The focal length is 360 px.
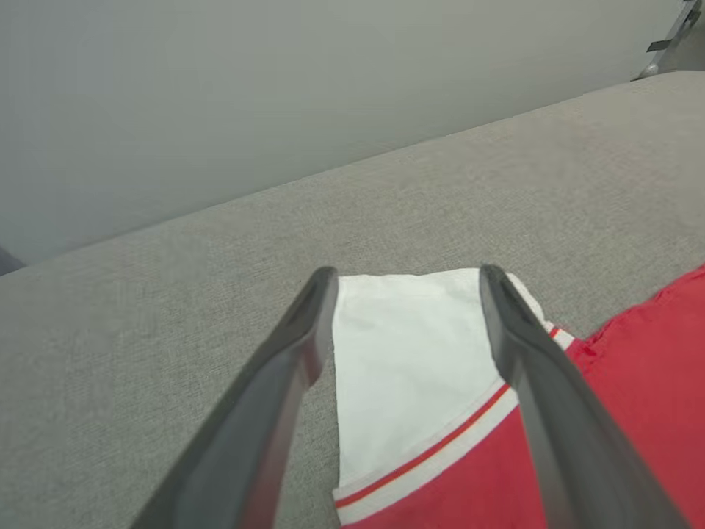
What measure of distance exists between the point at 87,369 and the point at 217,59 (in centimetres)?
34.2

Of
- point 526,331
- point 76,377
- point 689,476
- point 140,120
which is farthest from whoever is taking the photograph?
point 140,120

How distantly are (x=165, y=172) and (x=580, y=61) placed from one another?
0.69m

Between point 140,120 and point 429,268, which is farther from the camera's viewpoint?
point 140,120

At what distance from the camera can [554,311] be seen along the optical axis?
0.751 ft

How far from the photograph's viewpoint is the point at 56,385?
23.1 centimetres

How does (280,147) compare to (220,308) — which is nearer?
(220,308)

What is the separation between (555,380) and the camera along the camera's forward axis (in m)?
0.07

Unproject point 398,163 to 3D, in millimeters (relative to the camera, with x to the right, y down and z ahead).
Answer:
(44, -98, 339)

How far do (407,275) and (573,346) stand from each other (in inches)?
4.46

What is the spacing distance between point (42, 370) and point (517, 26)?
2.122 feet

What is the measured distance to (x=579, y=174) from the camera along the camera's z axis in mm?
305

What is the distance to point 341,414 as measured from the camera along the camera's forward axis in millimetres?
203

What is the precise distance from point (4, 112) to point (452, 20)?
0.52m

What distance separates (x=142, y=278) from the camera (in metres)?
0.28

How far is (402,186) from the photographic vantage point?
31.3cm

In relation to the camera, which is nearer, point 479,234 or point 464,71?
point 479,234

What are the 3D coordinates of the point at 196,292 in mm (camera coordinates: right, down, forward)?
(-107, 19, 260)

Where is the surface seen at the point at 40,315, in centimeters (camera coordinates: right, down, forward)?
(-21.4, 3.5, 26.4)

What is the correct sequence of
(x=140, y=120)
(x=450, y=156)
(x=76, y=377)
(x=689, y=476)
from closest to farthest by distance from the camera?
(x=689, y=476) < (x=76, y=377) < (x=450, y=156) < (x=140, y=120)

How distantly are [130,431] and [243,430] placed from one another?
19.0cm

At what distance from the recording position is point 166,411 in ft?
0.70

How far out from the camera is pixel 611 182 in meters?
0.30
